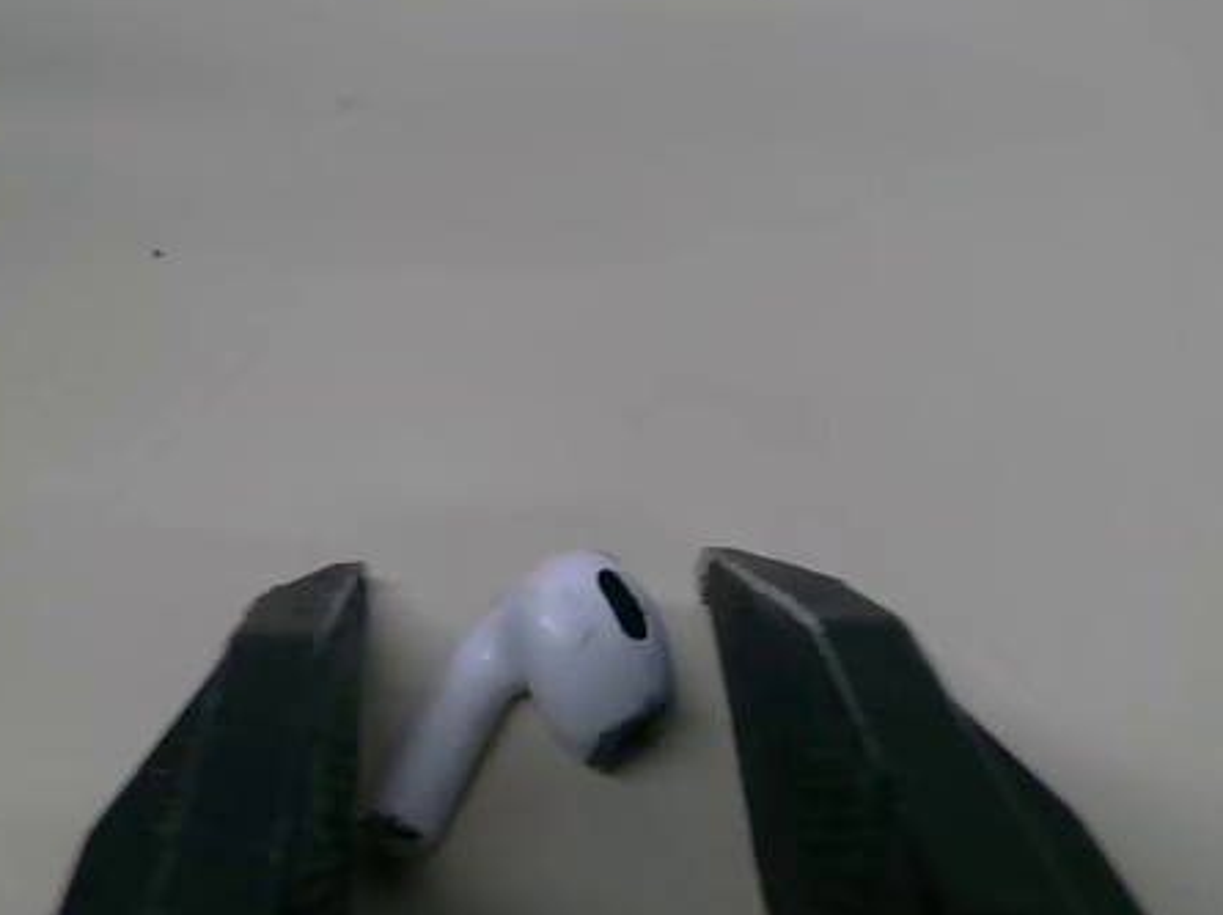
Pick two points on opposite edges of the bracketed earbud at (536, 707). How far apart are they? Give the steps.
Real span ≈ 3.0 cm
Edges: (393, 851), (647, 597)
Apparent span = √((647 - 393)² + (851 - 597)²) = 359 px
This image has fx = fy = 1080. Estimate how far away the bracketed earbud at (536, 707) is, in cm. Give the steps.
Distance from the camera = focal length · real span / apparent span = 1080 · 3.0 / 359 = 9.0 cm
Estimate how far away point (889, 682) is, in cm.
6.9
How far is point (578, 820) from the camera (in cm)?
9.1
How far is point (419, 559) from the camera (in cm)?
10.3
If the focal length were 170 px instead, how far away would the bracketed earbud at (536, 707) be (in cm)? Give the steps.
Distance from the camera = focal length · real span / apparent span = 170 · 3.0 / 359 = 1.4 cm
